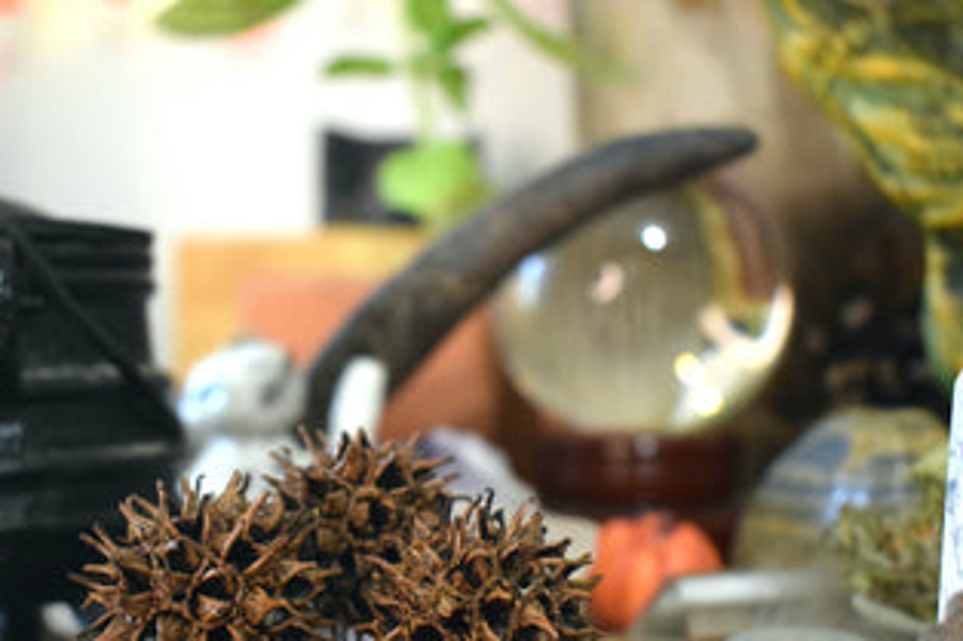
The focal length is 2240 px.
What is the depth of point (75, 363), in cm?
45.4
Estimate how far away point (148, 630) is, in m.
0.366
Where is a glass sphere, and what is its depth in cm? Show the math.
Location: (648, 314)
Endpoints: (504, 366), (777, 268)
Apparent size = sqrt((777 - 504)^2 + (366 - 268)^2) = 290 px
True size: about 7.9 cm
Distance from the camera = focal length * true size / apparent size = 2240 * 7.9 / 290 = 61.0 cm
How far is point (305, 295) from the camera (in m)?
0.737
